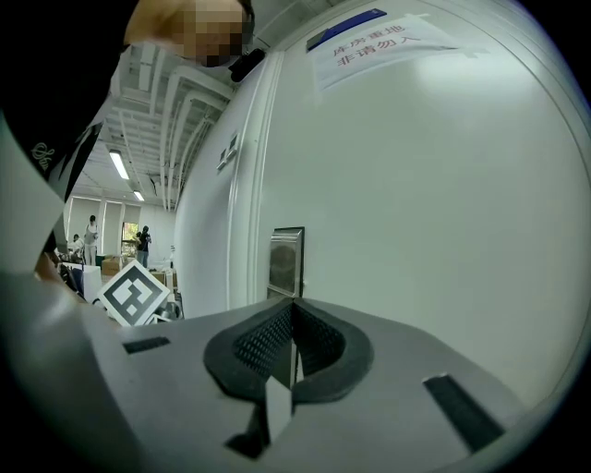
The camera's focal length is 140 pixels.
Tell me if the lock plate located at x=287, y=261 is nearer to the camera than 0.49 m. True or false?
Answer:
True.
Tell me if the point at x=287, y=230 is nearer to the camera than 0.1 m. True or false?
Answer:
False.
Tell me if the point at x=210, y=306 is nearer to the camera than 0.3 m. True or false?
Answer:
False.
